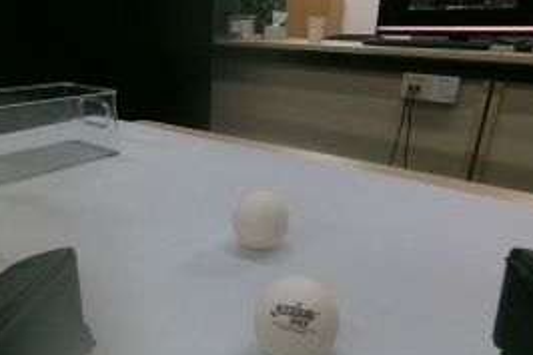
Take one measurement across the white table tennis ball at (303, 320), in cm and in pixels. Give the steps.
Physical size ≈ 3.6 cm
Edges: (255, 320), (337, 320)
Size in the image = 337 - 255 = 82 px
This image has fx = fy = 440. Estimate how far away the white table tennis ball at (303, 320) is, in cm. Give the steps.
Distance from the camera = focal length * physical size / size in the image = 440 * 3.6 / 82 = 19.3 cm
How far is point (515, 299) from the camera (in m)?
0.080
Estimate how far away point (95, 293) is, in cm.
25.7
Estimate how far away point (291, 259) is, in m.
0.295
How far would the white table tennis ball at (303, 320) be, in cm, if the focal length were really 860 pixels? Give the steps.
Distance from the camera = focal length * physical size / size in the image = 860 * 3.6 / 82 = 37.8 cm
